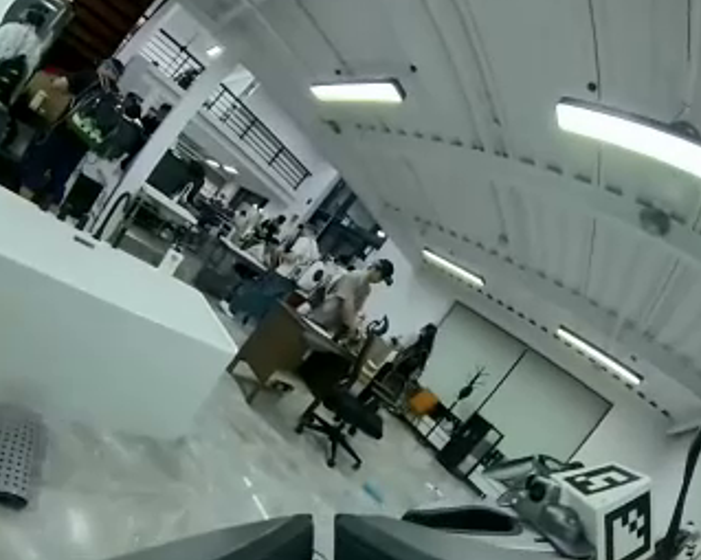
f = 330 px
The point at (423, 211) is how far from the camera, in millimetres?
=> 4724 mm
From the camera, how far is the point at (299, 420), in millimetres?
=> 2610 mm
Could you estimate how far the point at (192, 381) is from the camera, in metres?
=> 1.317 m
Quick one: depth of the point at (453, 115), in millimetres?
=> 2709 mm
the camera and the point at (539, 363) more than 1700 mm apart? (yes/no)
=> Yes
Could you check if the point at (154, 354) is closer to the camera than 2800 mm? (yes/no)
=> Yes
